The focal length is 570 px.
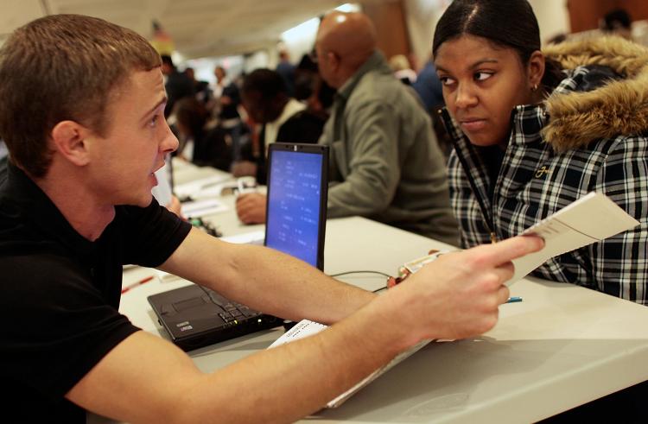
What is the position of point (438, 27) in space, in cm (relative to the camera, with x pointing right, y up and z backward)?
(29, 46, -144)

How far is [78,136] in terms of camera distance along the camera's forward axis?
0.82 meters

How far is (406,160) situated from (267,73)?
1338 mm

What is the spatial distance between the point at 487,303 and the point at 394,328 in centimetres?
13

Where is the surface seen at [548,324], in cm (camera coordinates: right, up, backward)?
(40, -20, -102)

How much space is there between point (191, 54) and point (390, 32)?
780 cm

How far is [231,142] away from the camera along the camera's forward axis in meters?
5.06

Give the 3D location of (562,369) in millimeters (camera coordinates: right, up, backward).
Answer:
(355, -234, -853)

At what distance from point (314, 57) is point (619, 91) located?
2159mm

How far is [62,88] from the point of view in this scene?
30.9 inches

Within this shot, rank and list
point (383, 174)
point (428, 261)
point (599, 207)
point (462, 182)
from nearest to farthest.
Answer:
point (599, 207) < point (428, 261) < point (462, 182) < point (383, 174)

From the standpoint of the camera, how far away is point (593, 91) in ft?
4.04

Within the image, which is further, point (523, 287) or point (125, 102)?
point (523, 287)

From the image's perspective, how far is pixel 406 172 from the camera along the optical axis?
232 cm

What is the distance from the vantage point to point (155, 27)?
14.2 feet

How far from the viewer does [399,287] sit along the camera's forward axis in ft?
2.57

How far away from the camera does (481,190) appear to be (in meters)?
1.52

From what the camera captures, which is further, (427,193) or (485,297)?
(427,193)

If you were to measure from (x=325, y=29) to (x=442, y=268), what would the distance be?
6.47 feet

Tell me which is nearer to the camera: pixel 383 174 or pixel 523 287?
pixel 523 287

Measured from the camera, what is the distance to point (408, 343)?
778 millimetres

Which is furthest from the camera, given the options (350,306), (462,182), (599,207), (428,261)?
(462,182)

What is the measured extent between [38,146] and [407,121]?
162 centimetres
